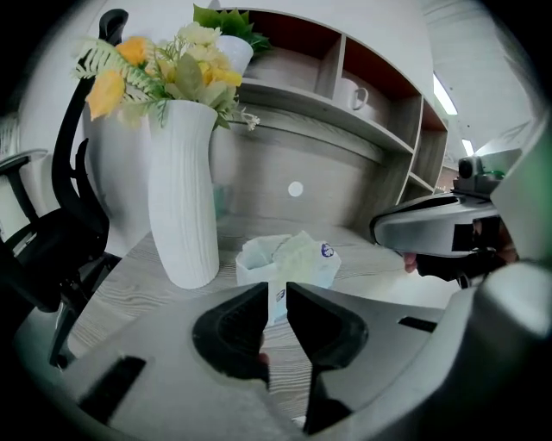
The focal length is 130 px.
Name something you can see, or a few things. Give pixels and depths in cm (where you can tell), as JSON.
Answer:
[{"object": "pack", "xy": [290, 260]}, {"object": "black office chair", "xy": [70, 216]}, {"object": "shelf", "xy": [345, 117], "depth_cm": 23.3}]

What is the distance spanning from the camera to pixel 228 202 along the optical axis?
1.324ft

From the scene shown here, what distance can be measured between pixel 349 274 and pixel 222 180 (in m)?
0.427

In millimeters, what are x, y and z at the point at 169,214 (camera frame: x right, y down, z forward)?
(-117, -5, 119)

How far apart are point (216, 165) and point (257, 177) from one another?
0.125 m

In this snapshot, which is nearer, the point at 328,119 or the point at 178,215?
the point at 178,215

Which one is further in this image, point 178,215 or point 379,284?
point 379,284

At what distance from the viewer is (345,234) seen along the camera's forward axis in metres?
0.431

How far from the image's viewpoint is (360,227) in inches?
18.63

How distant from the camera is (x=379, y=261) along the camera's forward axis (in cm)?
32.0

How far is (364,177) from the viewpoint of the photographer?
0.413 metres

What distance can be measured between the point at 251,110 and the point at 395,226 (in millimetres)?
387

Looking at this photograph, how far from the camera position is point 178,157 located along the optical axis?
0.101 metres

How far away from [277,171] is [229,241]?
9.49 inches

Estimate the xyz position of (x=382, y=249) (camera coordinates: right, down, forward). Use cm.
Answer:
(37.3, 10.5, 38.2)

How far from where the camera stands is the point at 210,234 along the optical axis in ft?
0.572

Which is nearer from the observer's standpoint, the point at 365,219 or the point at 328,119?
the point at 328,119

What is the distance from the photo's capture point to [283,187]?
403 millimetres
